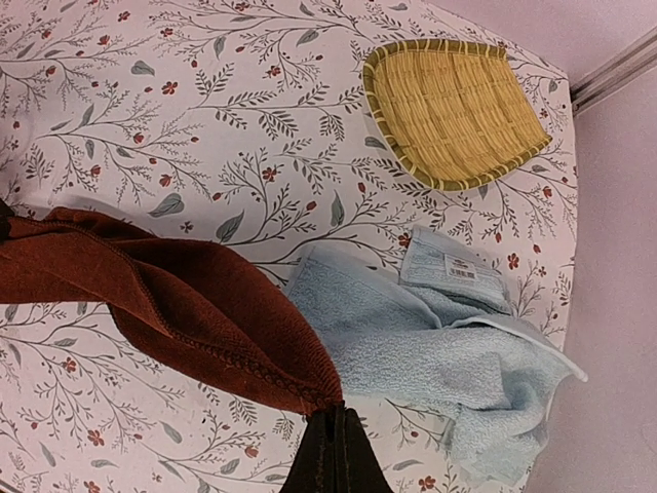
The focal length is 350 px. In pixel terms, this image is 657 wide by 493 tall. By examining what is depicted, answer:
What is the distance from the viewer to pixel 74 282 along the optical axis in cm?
23.0

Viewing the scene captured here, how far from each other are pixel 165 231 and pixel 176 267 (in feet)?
0.18

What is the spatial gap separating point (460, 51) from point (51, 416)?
0.57 m

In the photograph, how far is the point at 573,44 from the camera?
0.35 meters

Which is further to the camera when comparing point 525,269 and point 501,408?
point 525,269

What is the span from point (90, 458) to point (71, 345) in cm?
11.5

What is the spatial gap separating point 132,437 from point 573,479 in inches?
18.75

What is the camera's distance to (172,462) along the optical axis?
0.836 feet

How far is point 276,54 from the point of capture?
0.33 meters

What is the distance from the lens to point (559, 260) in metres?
0.35

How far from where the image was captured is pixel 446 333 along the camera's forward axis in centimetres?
25.3

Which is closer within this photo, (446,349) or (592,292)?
(446,349)

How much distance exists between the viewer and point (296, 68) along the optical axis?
0.33 metres

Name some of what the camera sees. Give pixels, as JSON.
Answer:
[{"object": "red towel", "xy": [176, 298]}]

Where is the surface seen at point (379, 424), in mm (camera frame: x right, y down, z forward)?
(45, 166, 291)

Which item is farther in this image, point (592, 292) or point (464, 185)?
point (592, 292)

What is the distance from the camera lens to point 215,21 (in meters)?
0.32

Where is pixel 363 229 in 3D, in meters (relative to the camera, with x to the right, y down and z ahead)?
(0.030, -0.013, 0.314)
